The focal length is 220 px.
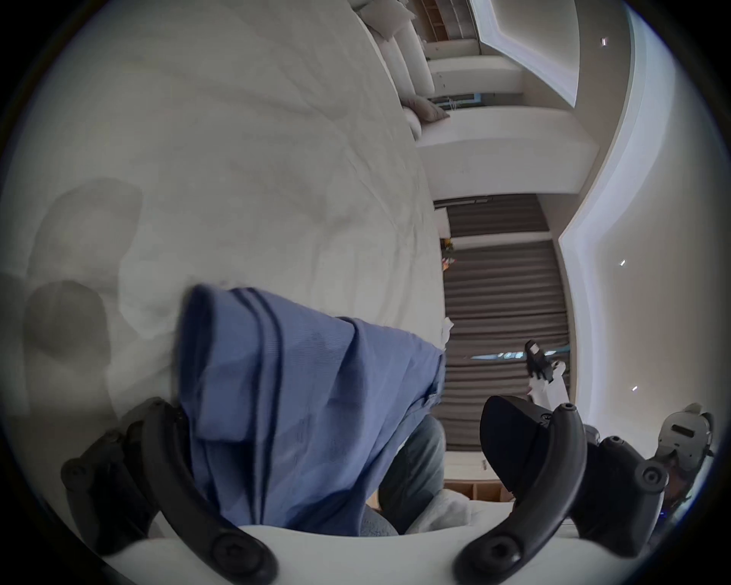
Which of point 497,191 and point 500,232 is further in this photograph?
point 500,232

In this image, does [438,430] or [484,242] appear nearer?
[438,430]

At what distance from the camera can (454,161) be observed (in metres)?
1.681

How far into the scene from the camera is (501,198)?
10.523 feet

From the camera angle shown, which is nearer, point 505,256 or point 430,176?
point 430,176

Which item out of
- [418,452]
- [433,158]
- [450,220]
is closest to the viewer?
[418,452]

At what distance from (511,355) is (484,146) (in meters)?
2.714

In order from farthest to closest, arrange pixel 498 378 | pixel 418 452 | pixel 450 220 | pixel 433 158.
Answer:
pixel 450 220 > pixel 498 378 > pixel 433 158 > pixel 418 452

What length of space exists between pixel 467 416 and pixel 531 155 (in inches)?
131.19

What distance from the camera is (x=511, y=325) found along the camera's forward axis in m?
2.717

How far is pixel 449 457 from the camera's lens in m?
2.251

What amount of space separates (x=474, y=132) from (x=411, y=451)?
2239 mm

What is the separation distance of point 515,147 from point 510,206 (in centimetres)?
218.1

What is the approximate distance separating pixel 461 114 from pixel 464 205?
2.134 m

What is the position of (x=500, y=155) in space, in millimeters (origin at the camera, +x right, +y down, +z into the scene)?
(1255, -1284, 1479)

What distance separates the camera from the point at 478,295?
305.0 cm

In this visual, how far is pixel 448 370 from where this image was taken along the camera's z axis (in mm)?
2919

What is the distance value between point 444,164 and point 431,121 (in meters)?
0.469

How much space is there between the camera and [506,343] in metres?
2.688

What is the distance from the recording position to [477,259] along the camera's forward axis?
319.3 centimetres

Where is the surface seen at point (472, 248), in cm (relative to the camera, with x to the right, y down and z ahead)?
(177.9, -74.2, 326.9)

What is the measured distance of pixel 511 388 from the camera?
8.076 feet

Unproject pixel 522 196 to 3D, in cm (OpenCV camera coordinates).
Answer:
(289.5, -179.8, 305.2)
